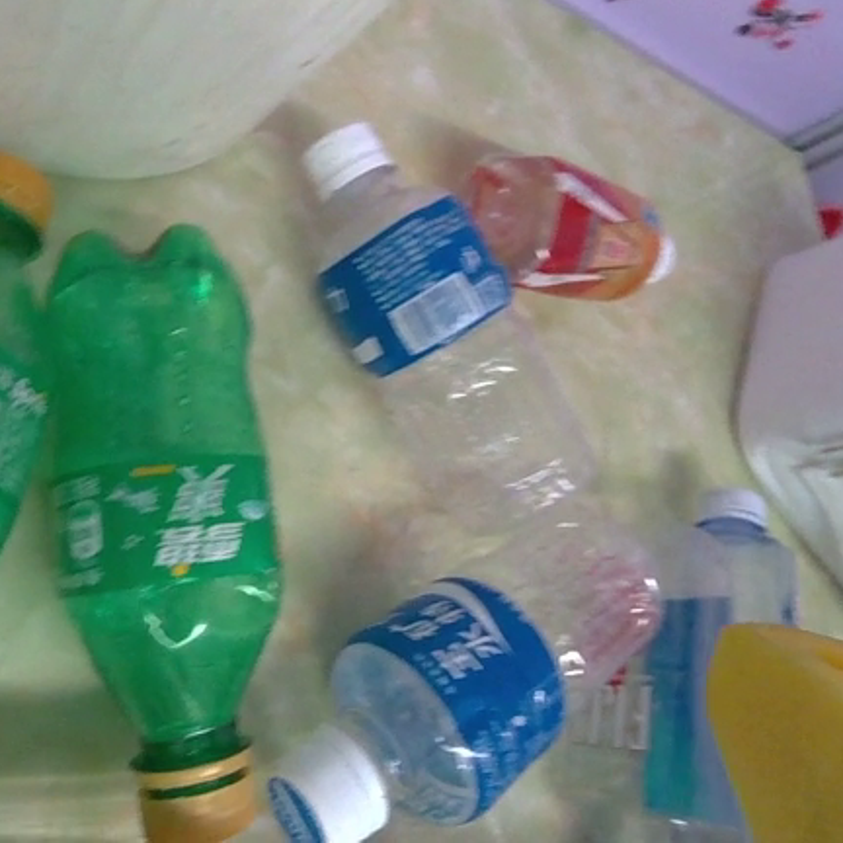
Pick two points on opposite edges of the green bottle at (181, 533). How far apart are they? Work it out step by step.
Physical size ~ 5.4 cm
Edge pixels: (62, 543), (272, 527)
Size in pixels = sqrt((272 - 62)**2 + (543 - 527)**2) = 211 px
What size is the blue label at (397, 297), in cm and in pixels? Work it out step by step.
Physical size ~ 6.1 cm
Edge pixels: (342, 333), (482, 244)
Size in pixels = sqrt((482 - 342)**2 + (333 - 244)**2) = 166 px
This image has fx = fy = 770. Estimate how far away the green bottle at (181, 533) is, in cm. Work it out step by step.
Depth = focal length * physical size / size in pixels = 770 * 5.4 / 211 = 19.7 cm
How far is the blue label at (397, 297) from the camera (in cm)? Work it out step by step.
Depth = focal length * physical size / size in pixels = 770 * 6.1 / 166 = 28.3 cm
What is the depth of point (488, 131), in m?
0.419
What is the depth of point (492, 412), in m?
0.271
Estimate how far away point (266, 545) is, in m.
0.204
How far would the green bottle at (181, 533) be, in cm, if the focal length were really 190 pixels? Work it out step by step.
Depth = focal length * physical size / size in pixels = 190 * 5.4 / 211 = 4.9 cm
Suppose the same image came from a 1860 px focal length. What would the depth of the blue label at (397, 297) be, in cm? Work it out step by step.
Depth = focal length * physical size / size in pixels = 1860 * 6.1 / 166 = 68.3 cm
